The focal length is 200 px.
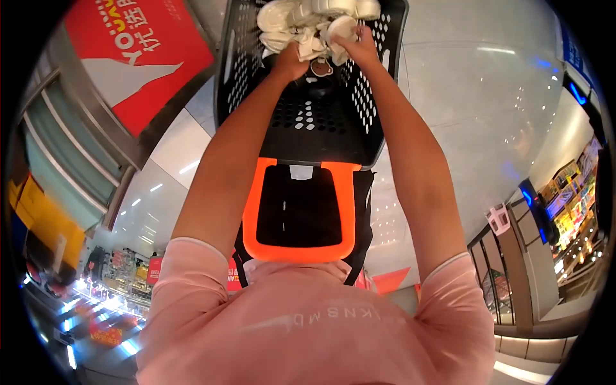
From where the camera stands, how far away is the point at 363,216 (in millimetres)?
542

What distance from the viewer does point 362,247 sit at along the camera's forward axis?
505 mm

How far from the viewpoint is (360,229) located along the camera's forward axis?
52.3 cm

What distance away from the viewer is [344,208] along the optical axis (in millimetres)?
432

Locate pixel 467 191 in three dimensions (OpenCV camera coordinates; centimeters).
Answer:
(213.4, -2.0, 203.5)

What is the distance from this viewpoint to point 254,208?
38.4cm

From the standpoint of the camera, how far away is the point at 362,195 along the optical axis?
55.7 centimetres

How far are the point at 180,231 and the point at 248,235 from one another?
0.199m

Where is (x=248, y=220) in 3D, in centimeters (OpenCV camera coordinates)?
(-11.9, 5.4, 37.3)

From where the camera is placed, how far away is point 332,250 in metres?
0.382

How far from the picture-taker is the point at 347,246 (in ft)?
1.279

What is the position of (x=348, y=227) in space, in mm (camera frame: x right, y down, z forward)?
(83, 73, 410)

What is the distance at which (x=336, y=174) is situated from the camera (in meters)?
0.473
